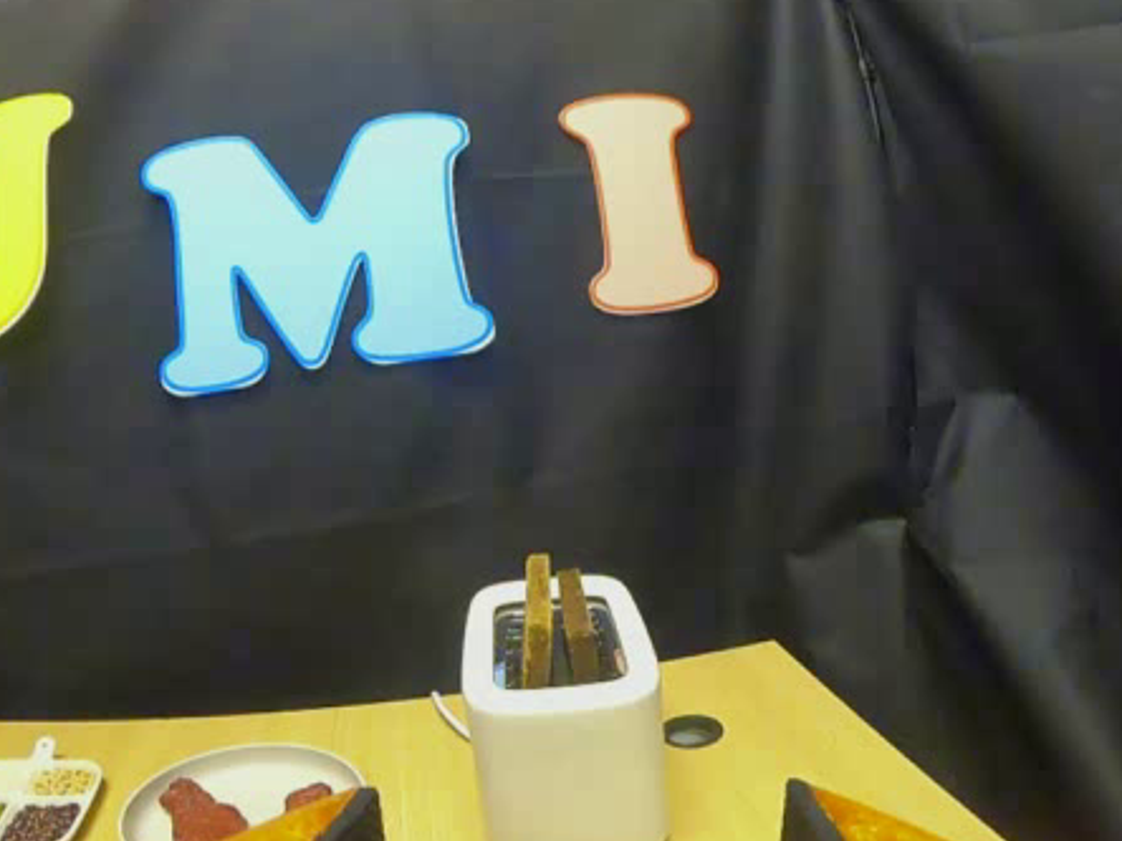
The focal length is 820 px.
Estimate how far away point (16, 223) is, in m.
0.697
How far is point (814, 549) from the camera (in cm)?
93.2
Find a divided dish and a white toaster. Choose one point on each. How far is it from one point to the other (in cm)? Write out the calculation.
Divided dish: at (16, 804), depth ~ 51.2 cm
White toaster: at (564, 756), depth ~ 45.0 cm
Offset in the image plane ~ 49.6 cm
Depth offset = 51.2 - 45.0 = 6.2 cm
Distance = sqrt(offset in the image plane**2 + depth offset**2) = sqrt(49.6**2 + 6.2**2) = 50.0 cm
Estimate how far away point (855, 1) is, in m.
0.900
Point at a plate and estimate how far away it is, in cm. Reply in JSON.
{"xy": [233, 794], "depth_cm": 56.8}
